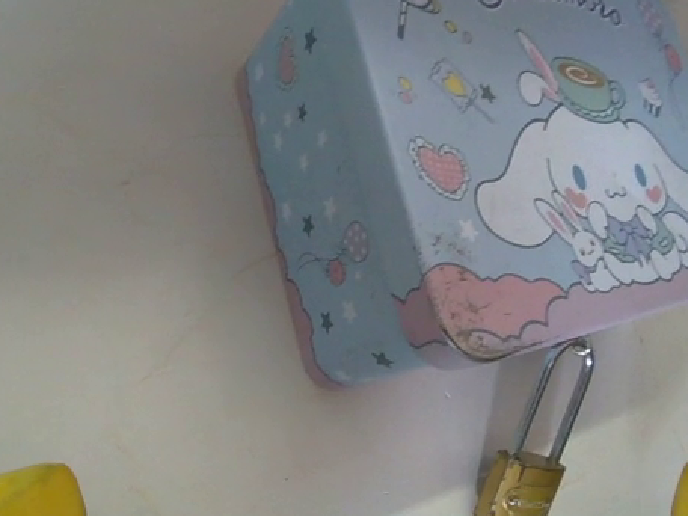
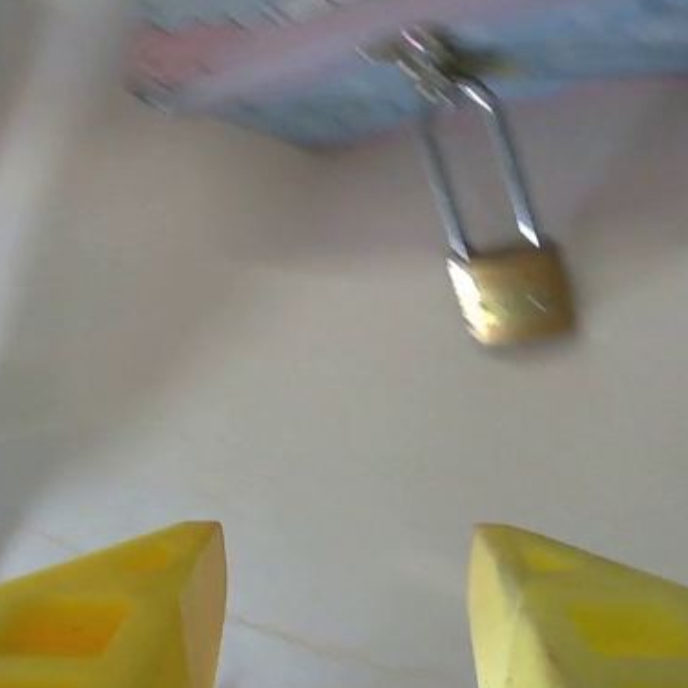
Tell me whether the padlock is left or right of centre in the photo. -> right
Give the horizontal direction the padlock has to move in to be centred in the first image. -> left
